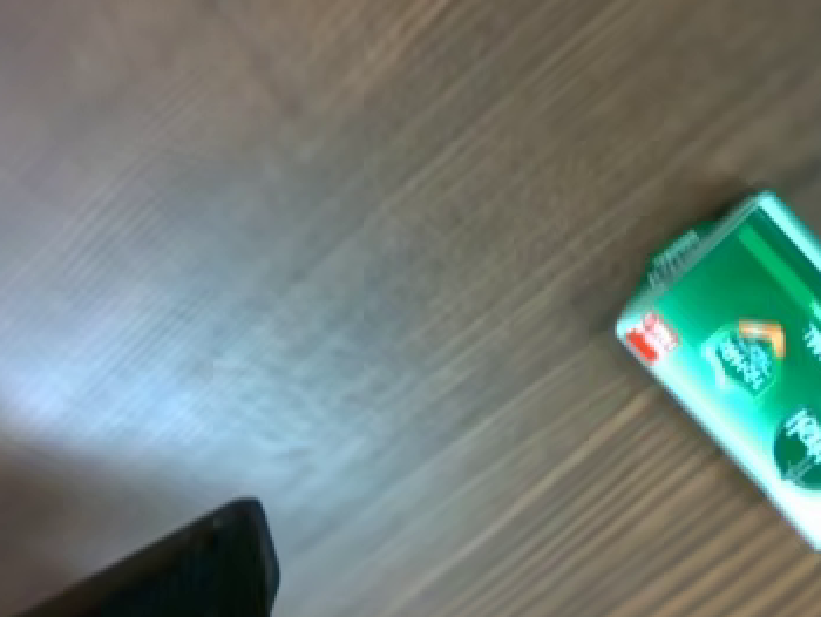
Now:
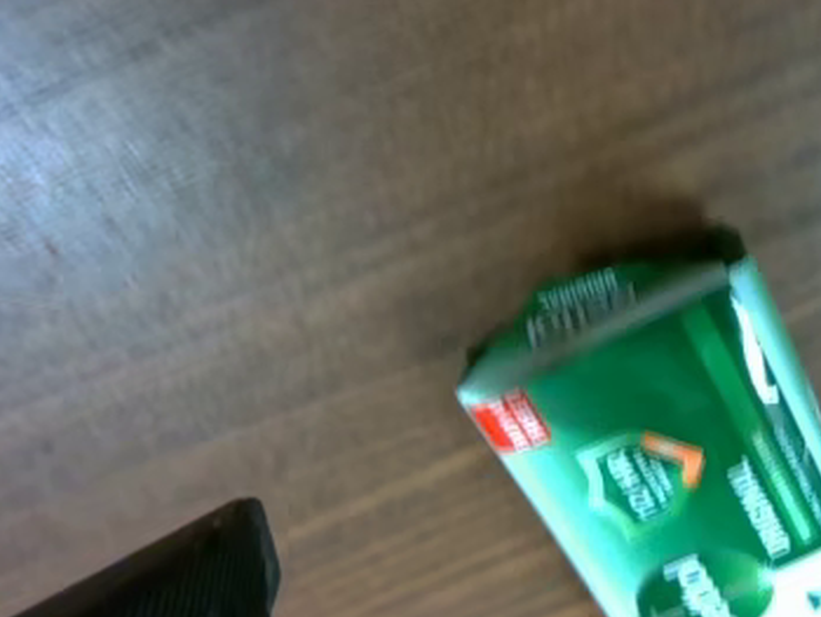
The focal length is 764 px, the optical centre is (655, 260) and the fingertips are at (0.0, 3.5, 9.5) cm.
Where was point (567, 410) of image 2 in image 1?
[684, 317]
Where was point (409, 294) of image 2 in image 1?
[575, 292]
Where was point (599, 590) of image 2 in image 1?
[746, 456]
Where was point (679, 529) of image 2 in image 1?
[784, 391]
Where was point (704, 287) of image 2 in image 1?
[744, 213]
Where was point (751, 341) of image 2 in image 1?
[787, 240]
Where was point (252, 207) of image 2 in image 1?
[471, 263]
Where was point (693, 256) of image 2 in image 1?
[736, 202]
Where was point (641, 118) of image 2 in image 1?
[686, 136]
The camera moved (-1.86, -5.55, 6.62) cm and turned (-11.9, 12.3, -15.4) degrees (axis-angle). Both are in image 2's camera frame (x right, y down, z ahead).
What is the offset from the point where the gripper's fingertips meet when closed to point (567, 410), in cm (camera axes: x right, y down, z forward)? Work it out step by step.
In image 1: (684, 317)
Lens distortion: small
Corrected for the turn = (684, 317) rotated by (11.9, -12.3, 15.4) degrees = (525, 142)
Parallax in y = 142 - 410 = -268 px
Pixels from centre = 142 - 260 = -118 px
Depth = (focal length · move down - pixels from centre · move ahead) / parallax = (764 · (-5.55) - (-118) · 6.62) / (-268) = (-4240.2 - (-781.16)) / (-268) = -3459.04 / (-268) = 12.9 cm
Right of the camera = (x - centre x) · depth / focal length = (567 - 655) · 12.9 / 764 = -1.5 cm
Down from the camera = (y - centre y) · depth / focal length = (410 - 260) · 12.9 / 764 = 2.5 cm
From the fingertips = (right, down, depth) - fingertips = (-1.5, 2.5, 12.9) - (0.0, 3.5, 9.5) = (-1.5, -1.0, 3.4) cm
Between the fingers? no
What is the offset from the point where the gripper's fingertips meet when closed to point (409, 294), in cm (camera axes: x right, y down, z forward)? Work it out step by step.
In image 1: (575, 292)
Lens distortion: small
Corrected for the turn = (575, 292) rotated by (11.9, -12.3, 15.4) degrees = (417, 84)
Parallax in y = 84 - 294 = -210 px
Pixels from centre = 84 - 260 = -176 px
Depth = (focal length · move down - pixels from centre · move ahead) / parallax = (764 · (-5.55) - (-176) · 6.62) / (-210) = (-4240.2 - (-1165.12)) / (-210) = -3075.08 / (-210) = 14.6 cm
Right of the camera = (x - centre x) · depth / focal length = (409 - 655) · 14.6 / 764 = -4.7 cm
Down from the camera = (y - centre y) · depth / focal length = (294 - 260) · 14.6 / 764 = 0.6 cm
From the fingertips = (right, down, depth) - fingertips = (-4.7, 0.6, 14.6) - (0.0, 3.5, 9.5) = (-4.7, -2.9, 5.1) cm
Between the fingers? no
